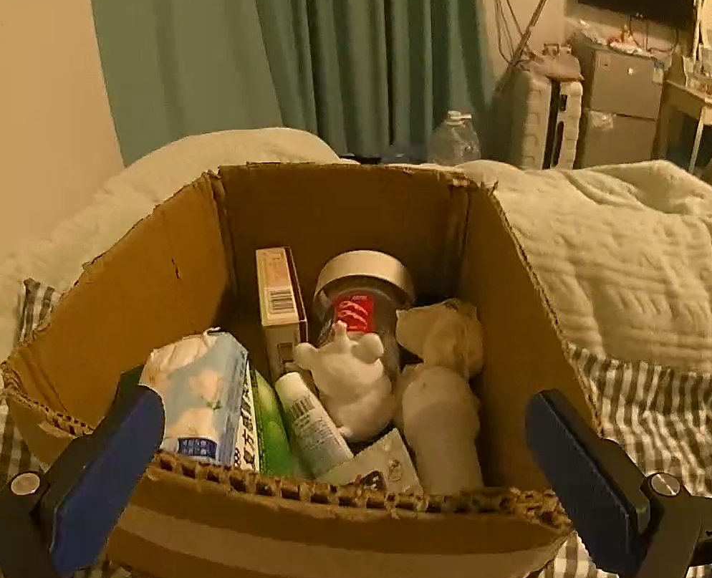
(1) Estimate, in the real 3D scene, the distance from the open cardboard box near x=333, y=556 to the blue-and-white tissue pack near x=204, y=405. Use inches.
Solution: 3.1
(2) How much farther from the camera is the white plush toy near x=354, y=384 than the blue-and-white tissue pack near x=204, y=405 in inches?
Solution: 3.3
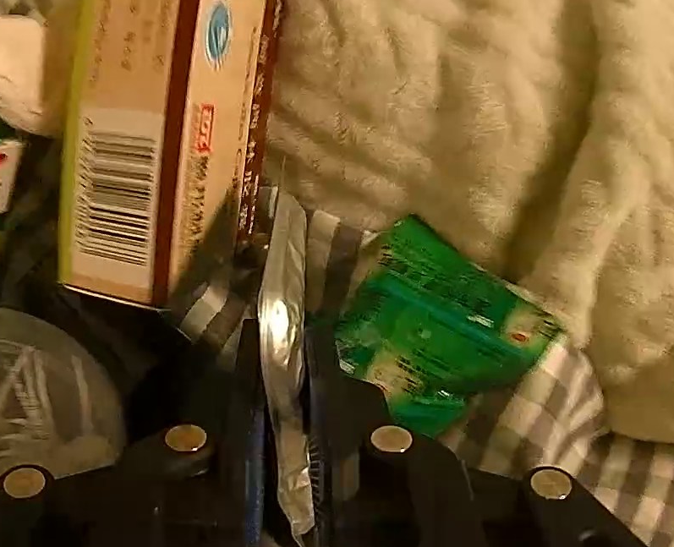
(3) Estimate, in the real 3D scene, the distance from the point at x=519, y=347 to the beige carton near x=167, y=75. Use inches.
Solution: 4.5
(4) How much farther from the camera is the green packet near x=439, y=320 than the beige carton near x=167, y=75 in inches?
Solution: 1.9
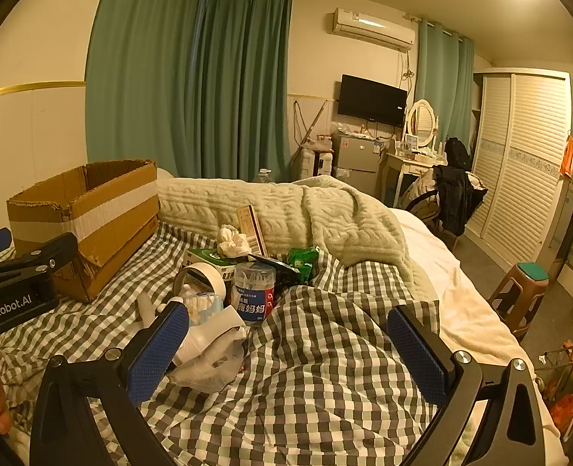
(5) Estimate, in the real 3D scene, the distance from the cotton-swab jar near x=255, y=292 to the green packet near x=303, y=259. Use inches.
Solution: 5.4
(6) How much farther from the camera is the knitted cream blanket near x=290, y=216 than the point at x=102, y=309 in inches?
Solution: 10.1
